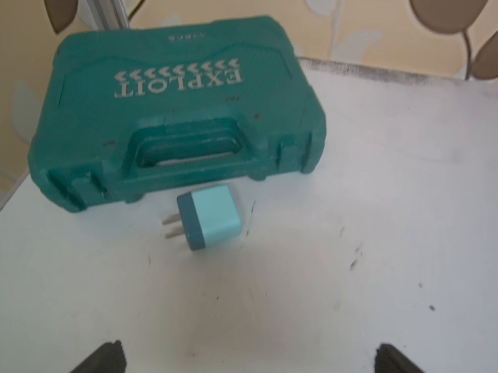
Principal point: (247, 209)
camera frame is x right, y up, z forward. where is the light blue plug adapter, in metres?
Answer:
(-0.030, -0.005, 0.201)
